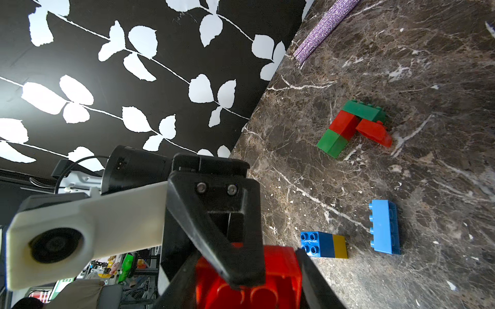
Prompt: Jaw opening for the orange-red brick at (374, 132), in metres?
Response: 0.028 metres

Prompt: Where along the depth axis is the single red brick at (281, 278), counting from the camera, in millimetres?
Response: 76 millimetres

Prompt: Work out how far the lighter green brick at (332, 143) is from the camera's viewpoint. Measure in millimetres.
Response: 326 millimetres

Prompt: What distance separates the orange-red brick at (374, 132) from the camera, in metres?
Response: 0.272 metres

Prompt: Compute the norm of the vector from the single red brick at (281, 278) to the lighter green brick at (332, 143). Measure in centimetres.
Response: 30.0 centimetres

